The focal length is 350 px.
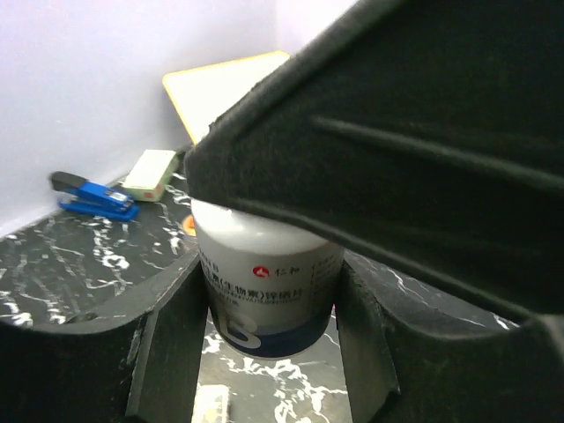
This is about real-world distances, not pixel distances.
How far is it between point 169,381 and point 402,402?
5.9 centimetres

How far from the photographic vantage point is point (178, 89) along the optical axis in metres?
0.666

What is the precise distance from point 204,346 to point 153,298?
335mm

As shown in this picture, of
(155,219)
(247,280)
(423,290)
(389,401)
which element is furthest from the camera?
(155,219)

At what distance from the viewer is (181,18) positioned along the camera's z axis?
0.648m

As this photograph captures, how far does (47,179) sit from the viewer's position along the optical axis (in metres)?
0.584

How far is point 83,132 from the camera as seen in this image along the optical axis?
1.969 feet

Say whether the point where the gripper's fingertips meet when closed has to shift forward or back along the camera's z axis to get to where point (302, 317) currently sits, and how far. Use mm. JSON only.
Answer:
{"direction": "back", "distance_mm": 34}

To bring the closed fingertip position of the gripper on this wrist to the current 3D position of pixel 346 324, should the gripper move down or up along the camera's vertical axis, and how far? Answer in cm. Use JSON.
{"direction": "down", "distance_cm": 1.8}

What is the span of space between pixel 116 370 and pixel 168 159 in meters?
0.614

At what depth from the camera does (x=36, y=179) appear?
572 millimetres

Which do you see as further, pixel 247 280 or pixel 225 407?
pixel 225 407

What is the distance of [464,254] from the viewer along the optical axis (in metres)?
0.056

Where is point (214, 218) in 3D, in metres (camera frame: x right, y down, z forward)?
(-0.017, 0.001, 0.097)

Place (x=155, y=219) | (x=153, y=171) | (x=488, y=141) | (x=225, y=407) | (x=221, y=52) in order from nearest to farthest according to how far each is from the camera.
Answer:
(x=488, y=141) → (x=225, y=407) → (x=155, y=219) → (x=153, y=171) → (x=221, y=52)

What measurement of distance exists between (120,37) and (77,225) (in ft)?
1.065

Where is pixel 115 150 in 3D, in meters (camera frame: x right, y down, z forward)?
(-0.307, -0.122, 0.661)

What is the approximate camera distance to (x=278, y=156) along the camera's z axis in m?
0.067

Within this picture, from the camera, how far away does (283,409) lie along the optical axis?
0.343 m

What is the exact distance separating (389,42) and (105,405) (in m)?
0.078

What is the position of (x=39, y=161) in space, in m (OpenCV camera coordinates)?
(-0.390, -0.086, 0.564)

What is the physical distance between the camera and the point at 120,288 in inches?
18.05

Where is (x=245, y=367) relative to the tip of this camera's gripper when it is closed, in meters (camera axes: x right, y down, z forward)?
(-0.031, 0.149, 0.226)

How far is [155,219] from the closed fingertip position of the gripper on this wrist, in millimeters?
458

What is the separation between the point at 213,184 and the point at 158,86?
674 millimetres

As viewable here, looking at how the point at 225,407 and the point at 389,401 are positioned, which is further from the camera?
the point at 225,407

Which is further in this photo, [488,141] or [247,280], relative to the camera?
[247,280]
